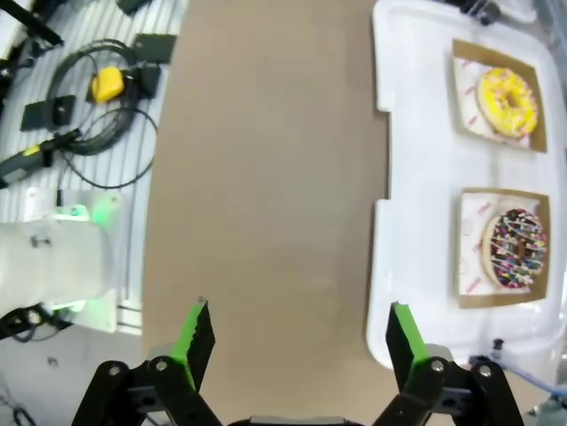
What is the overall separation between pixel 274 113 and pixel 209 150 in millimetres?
85

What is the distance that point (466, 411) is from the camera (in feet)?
0.262

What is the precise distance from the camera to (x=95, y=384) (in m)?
0.080

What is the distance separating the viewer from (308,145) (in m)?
0.349

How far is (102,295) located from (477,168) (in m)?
0.593

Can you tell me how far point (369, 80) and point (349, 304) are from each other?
263mm

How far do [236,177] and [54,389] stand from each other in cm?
176.9

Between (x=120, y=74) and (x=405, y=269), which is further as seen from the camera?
(x=120, y=74)

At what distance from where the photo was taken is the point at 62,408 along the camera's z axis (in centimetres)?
123.5

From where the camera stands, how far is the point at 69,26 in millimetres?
521

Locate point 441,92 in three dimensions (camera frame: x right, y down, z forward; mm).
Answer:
(195, -158, 342)

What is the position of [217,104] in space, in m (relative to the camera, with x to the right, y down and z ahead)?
(-0.078, -0.136, 0.353)

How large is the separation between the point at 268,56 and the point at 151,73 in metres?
0.262

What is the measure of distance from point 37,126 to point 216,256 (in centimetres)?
50.4

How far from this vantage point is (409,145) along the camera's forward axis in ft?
1.115

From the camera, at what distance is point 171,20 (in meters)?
0.510

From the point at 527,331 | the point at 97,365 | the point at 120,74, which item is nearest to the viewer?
the point at 527,331

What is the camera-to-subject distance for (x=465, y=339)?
32.4 centimetres

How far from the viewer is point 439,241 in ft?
1.094

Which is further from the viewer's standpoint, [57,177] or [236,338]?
[57,177]

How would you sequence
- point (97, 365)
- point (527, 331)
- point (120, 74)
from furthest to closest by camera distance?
point (97, 365), point (120, 74), point (527, 331)

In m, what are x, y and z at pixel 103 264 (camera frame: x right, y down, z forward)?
(-0.296, 0.070, 0.465)
